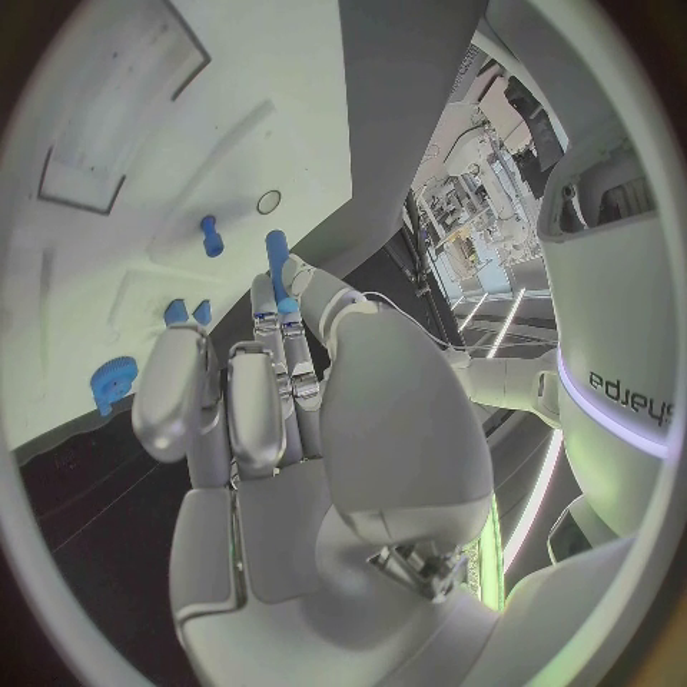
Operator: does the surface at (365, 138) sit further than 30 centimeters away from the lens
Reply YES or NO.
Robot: NO
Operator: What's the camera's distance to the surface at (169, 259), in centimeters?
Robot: 10.6 centimeters
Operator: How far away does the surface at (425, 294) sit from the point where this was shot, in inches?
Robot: 26.2 inches
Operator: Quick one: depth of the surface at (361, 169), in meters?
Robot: 0.187 meters
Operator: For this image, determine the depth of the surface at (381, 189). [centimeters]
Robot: 26.3 centimeters
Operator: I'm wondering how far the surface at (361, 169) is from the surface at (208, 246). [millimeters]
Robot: 176 millimeters
